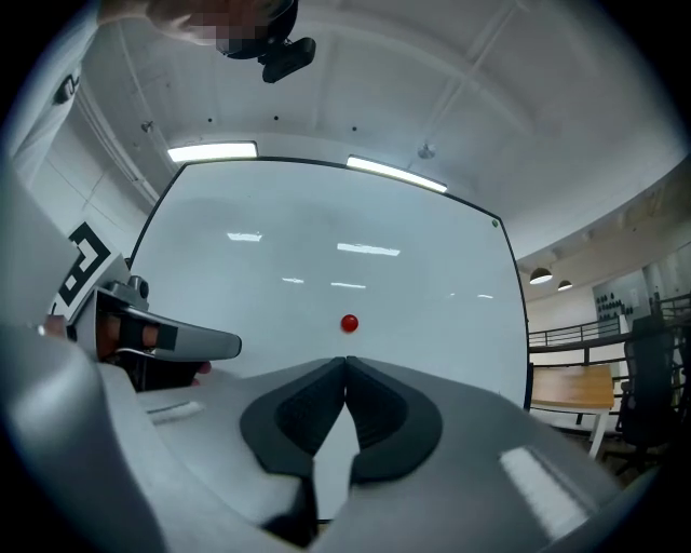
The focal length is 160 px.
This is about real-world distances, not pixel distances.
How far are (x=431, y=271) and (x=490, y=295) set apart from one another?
0.219 m

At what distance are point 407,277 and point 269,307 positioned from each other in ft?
0.904

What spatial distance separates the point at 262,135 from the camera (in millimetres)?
1722

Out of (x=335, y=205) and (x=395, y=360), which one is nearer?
(x=395, y=360)

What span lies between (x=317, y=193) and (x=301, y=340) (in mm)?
321

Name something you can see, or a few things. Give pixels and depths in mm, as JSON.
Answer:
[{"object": "red magnet", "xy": [348, 323], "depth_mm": 278}]

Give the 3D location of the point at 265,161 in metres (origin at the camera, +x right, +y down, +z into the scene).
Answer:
(-0.227, -0.315, 0.376)

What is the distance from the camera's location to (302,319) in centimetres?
26.9

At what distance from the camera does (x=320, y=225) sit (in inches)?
13.21

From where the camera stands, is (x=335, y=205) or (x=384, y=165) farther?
(x=384, y=165)

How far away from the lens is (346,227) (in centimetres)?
34.5

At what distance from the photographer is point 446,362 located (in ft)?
0.933

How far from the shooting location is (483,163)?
183.8 centimetres

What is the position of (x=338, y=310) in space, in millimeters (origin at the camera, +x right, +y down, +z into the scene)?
(-14, 65, 285)

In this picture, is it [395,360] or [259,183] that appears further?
[259,183]

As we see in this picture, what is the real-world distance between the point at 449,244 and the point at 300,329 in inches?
16.23

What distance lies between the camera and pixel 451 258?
0.375 meters

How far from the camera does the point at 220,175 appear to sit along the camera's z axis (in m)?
0.338
